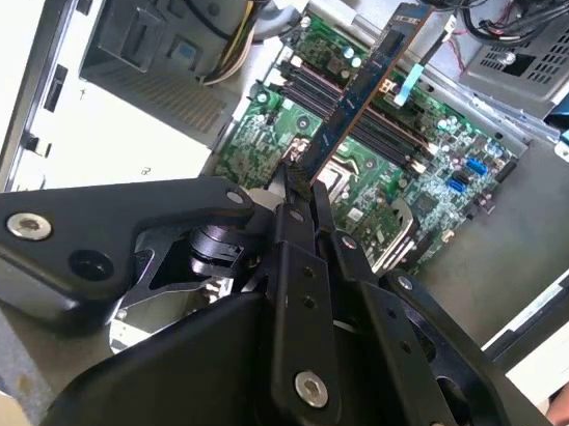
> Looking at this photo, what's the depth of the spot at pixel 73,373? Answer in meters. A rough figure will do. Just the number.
0.06
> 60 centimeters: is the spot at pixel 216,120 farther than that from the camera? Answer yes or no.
No.
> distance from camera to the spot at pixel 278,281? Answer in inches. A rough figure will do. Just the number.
3
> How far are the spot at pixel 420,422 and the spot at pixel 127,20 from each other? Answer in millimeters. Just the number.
220
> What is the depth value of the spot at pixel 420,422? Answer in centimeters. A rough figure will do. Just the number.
7
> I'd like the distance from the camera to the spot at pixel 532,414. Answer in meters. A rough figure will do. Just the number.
0.09
